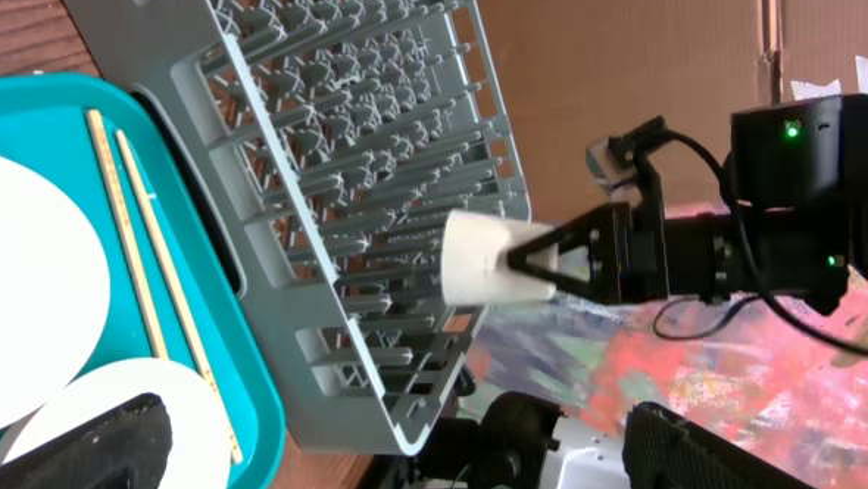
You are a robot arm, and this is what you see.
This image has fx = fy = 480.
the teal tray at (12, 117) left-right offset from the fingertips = Left by 8.3 inches
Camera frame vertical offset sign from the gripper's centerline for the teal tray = Up
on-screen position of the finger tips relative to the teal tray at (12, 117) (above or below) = Below
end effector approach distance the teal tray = 7.6 inches
